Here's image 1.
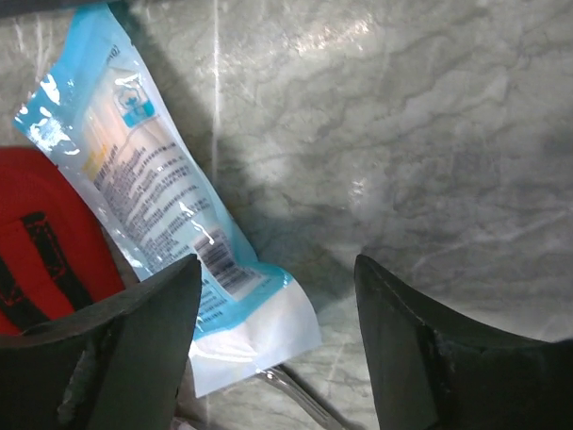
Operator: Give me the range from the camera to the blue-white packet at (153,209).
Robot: About 15.9cm
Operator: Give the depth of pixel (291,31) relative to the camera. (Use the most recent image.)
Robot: About 12.4cm
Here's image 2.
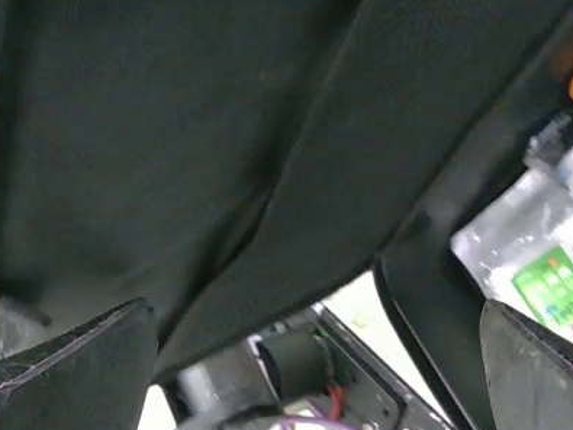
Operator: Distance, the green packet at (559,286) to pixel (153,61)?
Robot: About 26.1cm
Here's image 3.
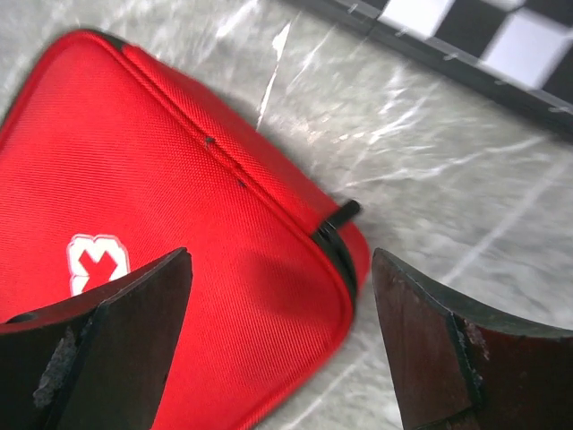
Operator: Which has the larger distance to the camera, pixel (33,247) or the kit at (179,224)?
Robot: Pixel (33,247)
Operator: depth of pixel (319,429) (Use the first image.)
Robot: About 20.8cm
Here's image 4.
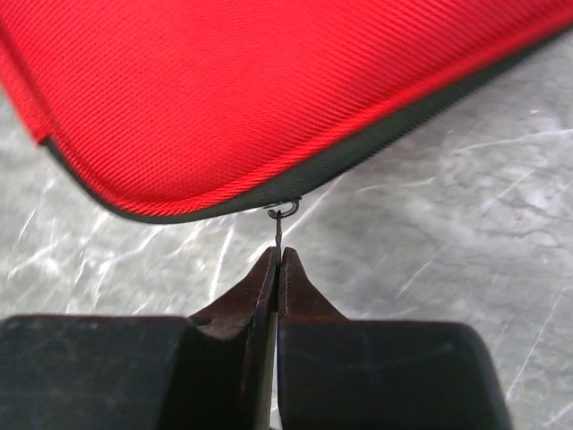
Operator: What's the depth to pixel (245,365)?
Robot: About 5.2cm
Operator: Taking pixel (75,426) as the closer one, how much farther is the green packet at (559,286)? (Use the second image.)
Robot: About 19.3cm
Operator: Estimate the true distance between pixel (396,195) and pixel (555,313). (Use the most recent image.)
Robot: About 12.9cm
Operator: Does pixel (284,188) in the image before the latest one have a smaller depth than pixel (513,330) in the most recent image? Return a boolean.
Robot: True
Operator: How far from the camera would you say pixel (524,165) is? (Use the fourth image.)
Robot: About 20.3cm
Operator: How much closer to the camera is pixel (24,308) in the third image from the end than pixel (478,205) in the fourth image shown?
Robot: 7.8cm
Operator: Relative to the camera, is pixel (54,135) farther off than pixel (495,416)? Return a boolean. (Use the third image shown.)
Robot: True
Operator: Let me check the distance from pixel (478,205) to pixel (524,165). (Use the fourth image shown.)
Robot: About 3.4cm
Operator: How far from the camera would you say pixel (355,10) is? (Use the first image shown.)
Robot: About 11.3cm
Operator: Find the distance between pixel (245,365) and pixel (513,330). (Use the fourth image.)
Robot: About 23.1cm
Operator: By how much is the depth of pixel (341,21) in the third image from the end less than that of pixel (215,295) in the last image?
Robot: 7.2cm
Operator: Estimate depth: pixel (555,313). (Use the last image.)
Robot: About 21.9cm
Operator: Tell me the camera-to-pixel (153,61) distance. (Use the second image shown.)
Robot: About 11.9cm
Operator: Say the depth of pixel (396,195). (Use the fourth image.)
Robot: About 20.7cm
